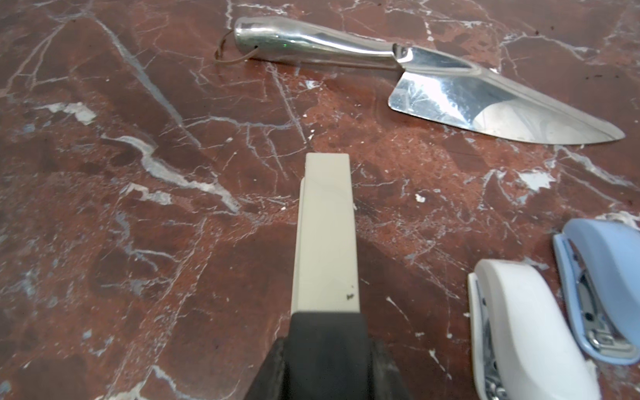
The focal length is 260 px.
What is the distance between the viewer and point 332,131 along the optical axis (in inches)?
7.57

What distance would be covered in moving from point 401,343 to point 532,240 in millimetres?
97

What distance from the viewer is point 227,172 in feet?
0.59

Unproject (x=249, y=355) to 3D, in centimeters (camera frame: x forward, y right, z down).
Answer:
(12.9, -3.4, 7.1)

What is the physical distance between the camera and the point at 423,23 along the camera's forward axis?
0.819ft

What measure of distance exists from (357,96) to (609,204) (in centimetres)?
17.7

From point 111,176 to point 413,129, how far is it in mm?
214

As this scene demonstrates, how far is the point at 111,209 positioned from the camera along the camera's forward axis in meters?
0.17

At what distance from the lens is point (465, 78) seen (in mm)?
180

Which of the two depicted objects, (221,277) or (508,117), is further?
(508,117)

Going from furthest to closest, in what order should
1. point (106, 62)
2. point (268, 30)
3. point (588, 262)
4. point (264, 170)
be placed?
point (106, 62) > point (268, 30) > point (264, 170) > point (588, 262)

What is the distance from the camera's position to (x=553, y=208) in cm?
15.9

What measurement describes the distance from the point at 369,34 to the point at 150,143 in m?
0.21

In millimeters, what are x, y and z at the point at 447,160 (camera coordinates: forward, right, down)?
(177, 87, -25)

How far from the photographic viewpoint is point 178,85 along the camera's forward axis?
222mm

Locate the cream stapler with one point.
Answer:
(327, 228)

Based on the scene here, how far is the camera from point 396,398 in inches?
2.55

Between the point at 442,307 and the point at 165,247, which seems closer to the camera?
the point at 442,307
